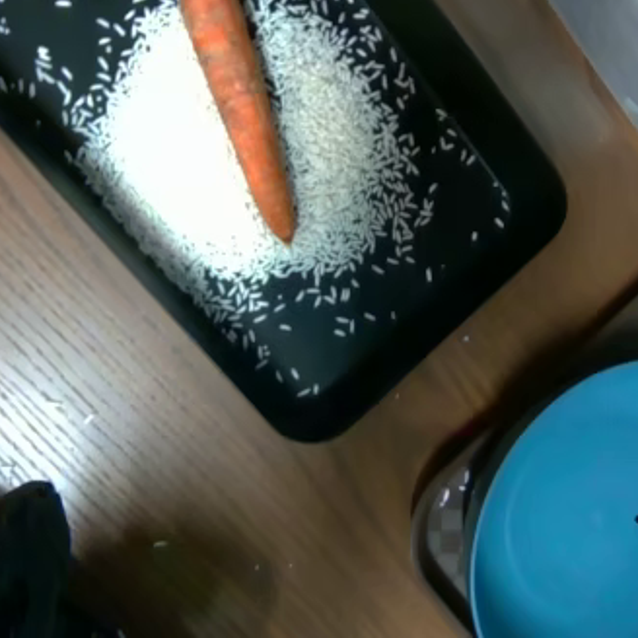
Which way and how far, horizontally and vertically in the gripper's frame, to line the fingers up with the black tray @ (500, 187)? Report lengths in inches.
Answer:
3.2 inches to the right; 1.1 inches down
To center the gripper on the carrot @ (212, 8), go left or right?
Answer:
left
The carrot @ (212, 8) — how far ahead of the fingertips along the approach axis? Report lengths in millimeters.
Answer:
235 millimeters
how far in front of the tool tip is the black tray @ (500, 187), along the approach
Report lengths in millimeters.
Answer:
262 millimeters
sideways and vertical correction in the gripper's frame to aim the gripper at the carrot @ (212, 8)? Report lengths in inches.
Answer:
2.4 inches to the left; 2.4 inches up
